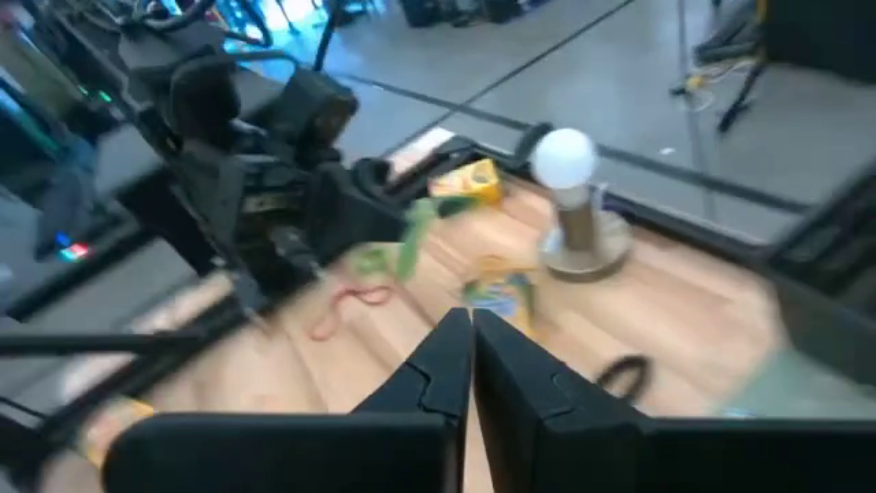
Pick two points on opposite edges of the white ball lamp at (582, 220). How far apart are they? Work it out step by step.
Actual size: about 15.8 cm
Endpoints: (573, 129), (588, 281)
Apparent size = sqrt((588 - 573)^2 + (281 - 129)^2) = 153 px
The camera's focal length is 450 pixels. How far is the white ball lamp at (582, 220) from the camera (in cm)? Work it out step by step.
Distance = focal length * actual size / apparent size = 450 * 15.8 / 153 = 46.5 cm
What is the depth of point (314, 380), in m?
0.504
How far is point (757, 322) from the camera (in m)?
0.371
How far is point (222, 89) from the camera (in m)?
0.315
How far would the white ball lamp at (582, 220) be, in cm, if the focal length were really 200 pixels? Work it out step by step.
Distance = focal length * actual size / apparent size = 200 * 15.8 / 153 = 20.7 cm
